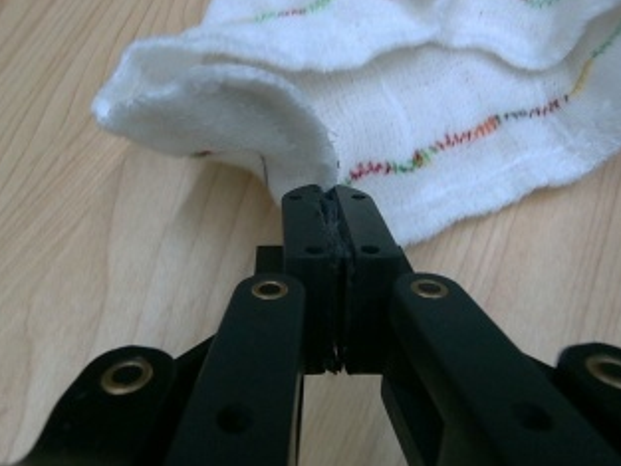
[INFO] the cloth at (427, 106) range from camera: 14.7 centimeters
